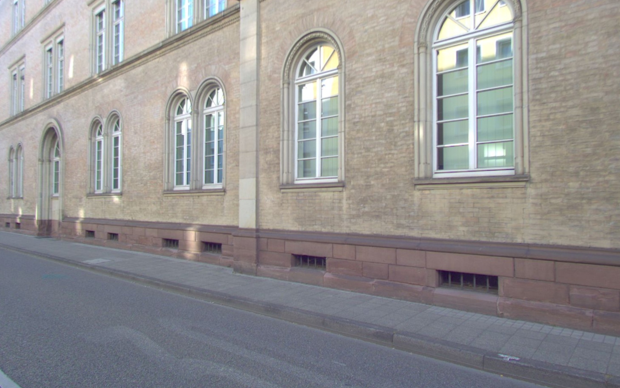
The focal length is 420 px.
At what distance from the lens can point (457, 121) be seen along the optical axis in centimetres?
691

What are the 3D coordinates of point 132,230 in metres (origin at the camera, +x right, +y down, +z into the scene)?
(-5.44, 1.09, 12.69)

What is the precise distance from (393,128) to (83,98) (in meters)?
13.5

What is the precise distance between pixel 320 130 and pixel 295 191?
4.02 feet

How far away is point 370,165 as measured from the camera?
7.11 metres

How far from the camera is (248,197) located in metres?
8.88

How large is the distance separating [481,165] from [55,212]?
1858 cm

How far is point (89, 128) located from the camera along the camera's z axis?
15.1m

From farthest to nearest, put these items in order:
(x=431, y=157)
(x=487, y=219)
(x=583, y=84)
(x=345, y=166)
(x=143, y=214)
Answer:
(x=143, y=214)
(x=345, y=166)
(x=431, y=157)
(x=487, y=219)
(x=583, y=84)

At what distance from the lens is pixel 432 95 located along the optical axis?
21.7 feet

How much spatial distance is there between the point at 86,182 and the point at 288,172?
10.4 m

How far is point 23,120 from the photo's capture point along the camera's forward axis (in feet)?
67.1

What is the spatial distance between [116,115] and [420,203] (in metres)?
11.2

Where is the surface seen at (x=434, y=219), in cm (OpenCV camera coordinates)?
(184, 37, 645)

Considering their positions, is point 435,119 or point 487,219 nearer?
point 487,219

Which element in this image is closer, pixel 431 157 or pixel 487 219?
pixel 487 219

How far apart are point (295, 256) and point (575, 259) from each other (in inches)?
177

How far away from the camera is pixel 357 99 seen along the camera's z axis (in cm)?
729

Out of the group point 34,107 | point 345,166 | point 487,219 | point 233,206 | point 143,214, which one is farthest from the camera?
point 34,107

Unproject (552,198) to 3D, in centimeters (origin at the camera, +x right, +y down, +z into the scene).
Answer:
(297, 5, 545)

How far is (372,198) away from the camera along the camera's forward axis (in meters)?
7.08

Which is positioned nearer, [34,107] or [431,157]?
[431,157]

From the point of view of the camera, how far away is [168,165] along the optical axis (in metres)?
11.7
